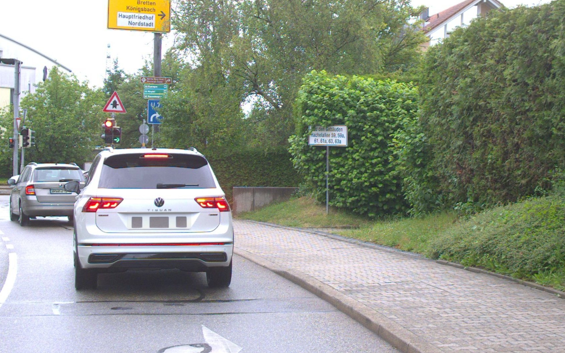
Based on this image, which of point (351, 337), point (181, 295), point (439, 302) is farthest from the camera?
point (181, 295)

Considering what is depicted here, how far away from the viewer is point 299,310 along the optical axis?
1166 cm

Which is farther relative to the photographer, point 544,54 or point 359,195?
point 359,195

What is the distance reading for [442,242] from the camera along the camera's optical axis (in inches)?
631

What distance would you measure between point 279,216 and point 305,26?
341 inches

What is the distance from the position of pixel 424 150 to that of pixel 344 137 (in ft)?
14.0

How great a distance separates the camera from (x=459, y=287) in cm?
1259

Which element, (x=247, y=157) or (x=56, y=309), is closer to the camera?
(x=56, y=309)

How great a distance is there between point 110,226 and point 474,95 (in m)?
7.68

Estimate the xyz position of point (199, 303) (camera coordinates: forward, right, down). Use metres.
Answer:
(12.22, -0.89, 1.36)

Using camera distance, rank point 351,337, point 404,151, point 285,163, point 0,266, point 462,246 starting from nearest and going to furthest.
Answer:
point 351,337, point 462,246, point 0,266, point 404,151, point 285,163

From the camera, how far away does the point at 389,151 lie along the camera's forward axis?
934 inches

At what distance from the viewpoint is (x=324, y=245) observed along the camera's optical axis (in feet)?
64.7

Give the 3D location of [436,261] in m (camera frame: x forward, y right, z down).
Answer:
(15.81, 2.15, 1.17)

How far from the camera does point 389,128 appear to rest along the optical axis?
23773 millimetres

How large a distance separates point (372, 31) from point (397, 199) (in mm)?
8046

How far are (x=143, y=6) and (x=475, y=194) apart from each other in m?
18.8

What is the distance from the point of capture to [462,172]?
18.9 m

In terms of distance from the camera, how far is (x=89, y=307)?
11941 mm

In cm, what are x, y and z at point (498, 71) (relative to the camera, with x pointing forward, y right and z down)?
(1712, 326, -157)

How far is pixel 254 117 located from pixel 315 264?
1689 centimetres

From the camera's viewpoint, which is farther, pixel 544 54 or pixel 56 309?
pixel 544 54

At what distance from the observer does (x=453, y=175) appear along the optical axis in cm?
1952
